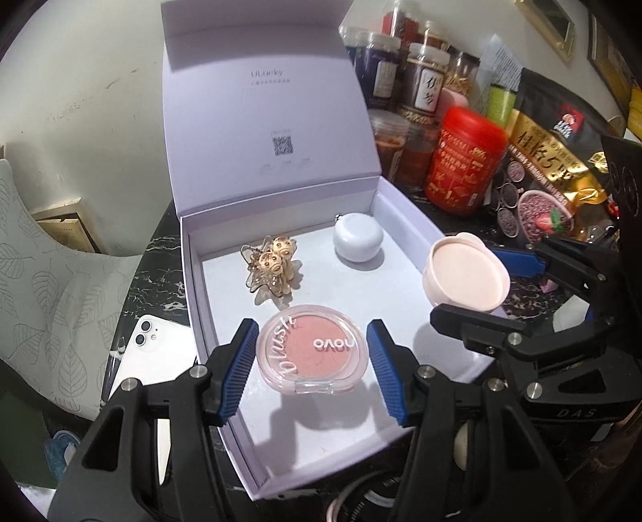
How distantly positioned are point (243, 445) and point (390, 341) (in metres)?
0.114

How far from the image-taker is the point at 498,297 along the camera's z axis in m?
0.118

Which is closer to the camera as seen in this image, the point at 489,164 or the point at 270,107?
the point at 270,107

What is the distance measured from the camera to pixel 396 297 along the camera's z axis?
0.754 ft

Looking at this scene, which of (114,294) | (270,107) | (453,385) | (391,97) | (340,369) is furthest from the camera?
(114,294)

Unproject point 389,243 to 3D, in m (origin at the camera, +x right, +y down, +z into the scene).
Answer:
(0.079, -0.020, 0.277)

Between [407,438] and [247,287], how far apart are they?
0.192 m

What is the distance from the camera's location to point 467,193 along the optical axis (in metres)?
0.300

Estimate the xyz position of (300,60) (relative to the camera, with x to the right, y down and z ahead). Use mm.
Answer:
(-21, -226, 211)

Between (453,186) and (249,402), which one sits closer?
(249,402)

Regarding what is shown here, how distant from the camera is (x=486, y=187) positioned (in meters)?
0.293

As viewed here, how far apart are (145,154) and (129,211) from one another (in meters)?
0.190

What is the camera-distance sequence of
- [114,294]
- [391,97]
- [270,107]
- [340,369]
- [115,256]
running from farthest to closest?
[115,256], [114,294], [391,97], [270,107], [340,369]

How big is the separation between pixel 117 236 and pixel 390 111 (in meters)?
0.763

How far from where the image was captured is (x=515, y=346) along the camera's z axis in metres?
0.075

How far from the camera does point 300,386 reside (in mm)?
98

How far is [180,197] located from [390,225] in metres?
0.227

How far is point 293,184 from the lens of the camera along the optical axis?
232mm

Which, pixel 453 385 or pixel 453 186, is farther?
pixel 453 186

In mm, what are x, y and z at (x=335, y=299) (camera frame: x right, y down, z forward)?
(14, 35, 223)

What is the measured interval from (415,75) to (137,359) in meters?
0.446

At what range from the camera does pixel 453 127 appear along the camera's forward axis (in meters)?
0.260

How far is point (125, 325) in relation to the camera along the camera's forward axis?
17.7 cm
